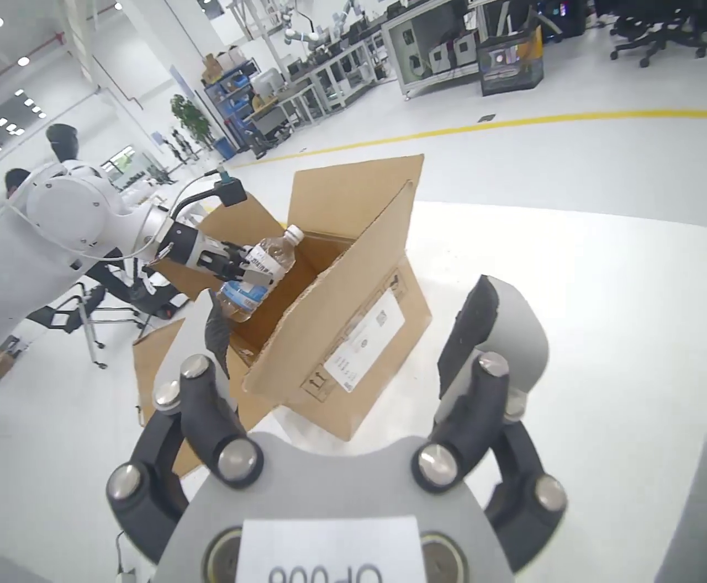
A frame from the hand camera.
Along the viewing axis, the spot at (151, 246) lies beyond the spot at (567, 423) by 63 mm.
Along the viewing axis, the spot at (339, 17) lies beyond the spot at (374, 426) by 3166 mm.
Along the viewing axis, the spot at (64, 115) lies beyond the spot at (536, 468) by 4287 mm.
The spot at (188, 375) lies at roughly 78 mm from the camera.
